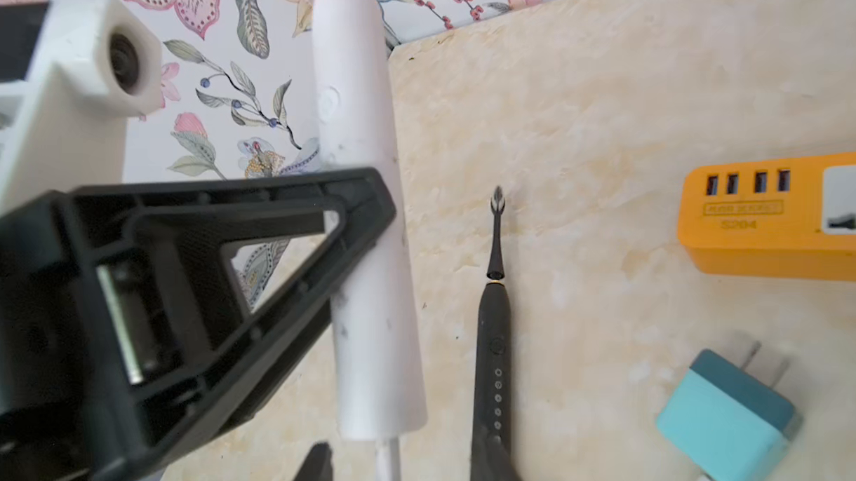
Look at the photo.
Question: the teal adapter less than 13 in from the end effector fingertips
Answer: yes

